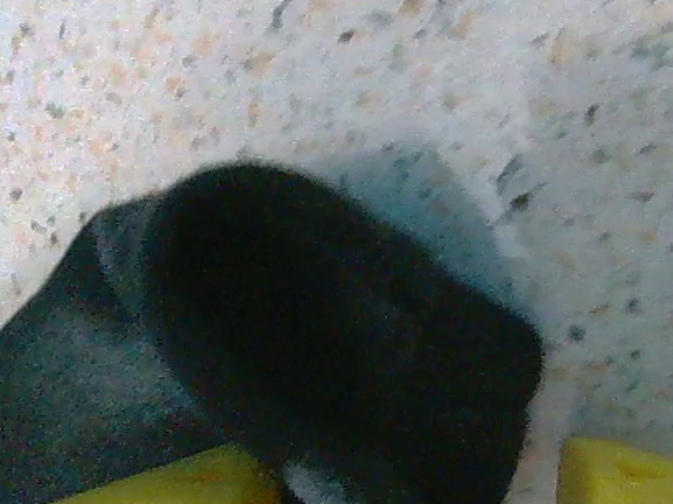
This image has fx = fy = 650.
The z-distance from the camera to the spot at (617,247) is 0.08 meters.
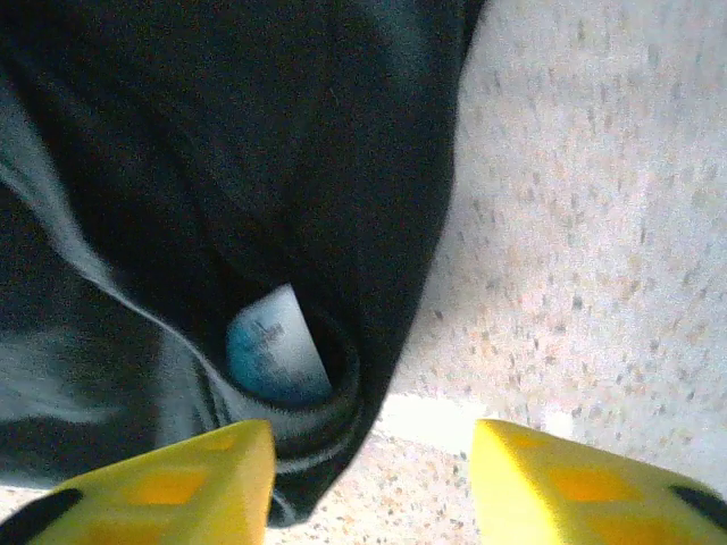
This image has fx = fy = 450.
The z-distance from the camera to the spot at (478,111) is 0.15 meters.
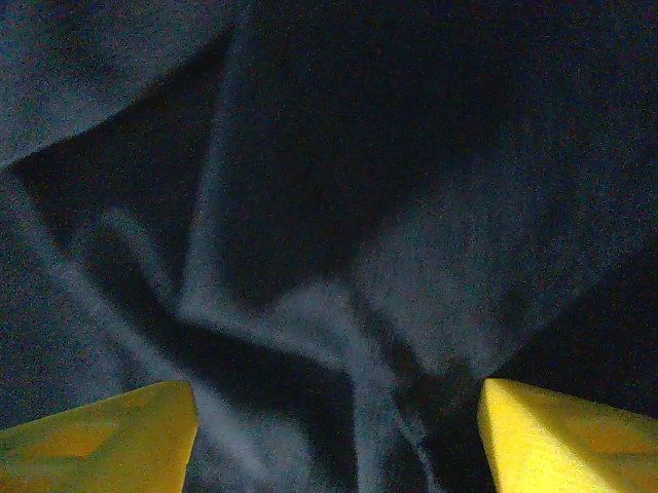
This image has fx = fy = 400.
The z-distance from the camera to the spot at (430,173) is 0.09 meters.
